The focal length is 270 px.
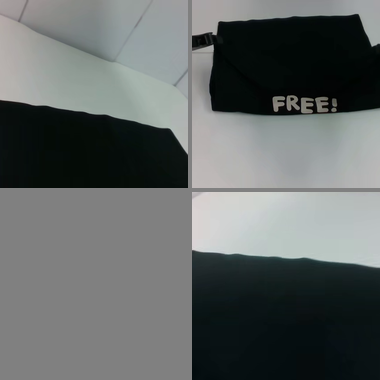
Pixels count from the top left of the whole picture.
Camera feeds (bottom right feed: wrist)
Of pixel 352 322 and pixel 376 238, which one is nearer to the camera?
pixel 352 322

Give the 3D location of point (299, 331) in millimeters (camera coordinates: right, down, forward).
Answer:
(20, 69, 403)

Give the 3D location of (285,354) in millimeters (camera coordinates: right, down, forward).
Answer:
(-1, 95, 376)

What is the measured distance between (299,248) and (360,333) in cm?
27.9

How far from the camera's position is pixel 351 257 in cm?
53.7

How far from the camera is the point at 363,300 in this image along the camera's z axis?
0.430 m

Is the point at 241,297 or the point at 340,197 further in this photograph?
the point at 340,197

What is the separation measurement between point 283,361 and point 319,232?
36.8 centimetres

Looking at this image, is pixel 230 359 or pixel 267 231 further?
pixel 267 231

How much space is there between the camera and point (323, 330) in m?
0.398

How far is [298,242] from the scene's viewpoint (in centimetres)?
62.3

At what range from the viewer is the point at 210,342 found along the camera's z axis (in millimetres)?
421

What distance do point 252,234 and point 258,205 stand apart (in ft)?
0.636

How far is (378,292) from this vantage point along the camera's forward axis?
439 millimetres

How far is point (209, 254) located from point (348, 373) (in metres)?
0.450

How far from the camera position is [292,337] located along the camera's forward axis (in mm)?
398

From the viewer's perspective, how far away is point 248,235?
0.701 m

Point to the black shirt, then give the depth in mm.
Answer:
[296, 324], 416 mm
